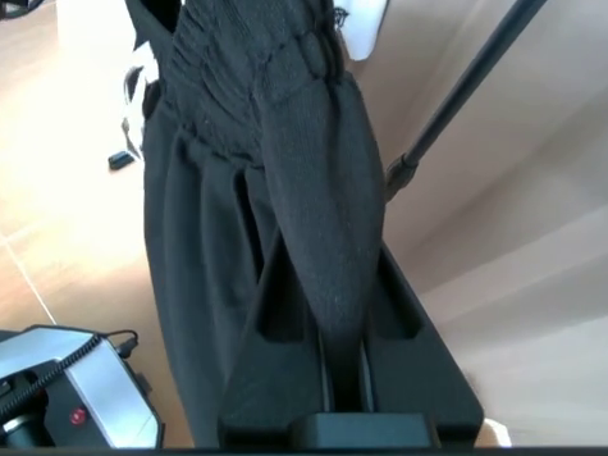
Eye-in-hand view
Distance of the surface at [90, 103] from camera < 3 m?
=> Yes
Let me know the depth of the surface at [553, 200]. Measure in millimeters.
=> 672 mm
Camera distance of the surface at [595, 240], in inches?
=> 25.7 in
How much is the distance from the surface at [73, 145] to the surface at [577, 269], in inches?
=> 57.8 in
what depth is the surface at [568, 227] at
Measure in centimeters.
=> 67.0 cm
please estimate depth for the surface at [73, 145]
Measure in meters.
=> 1.385 m
